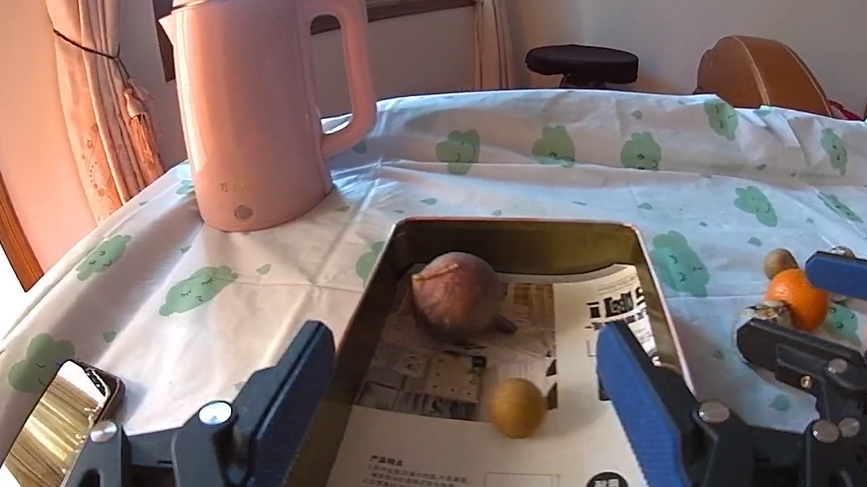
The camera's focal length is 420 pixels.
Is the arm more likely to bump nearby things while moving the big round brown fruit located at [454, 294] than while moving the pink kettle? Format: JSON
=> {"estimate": "no"}
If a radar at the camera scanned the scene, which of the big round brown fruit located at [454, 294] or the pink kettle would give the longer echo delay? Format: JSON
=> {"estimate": "the pink kettle"}
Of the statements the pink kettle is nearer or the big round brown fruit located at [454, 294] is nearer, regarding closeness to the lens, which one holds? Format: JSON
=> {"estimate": "the big round brown fruit is nearer"}
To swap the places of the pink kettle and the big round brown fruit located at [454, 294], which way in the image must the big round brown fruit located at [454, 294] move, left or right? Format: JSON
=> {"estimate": "left"}
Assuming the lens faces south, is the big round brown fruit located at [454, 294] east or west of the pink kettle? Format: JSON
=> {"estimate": "west"}
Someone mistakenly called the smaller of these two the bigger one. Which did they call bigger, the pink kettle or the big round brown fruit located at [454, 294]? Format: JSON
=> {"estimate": "the big round brown fruit"}
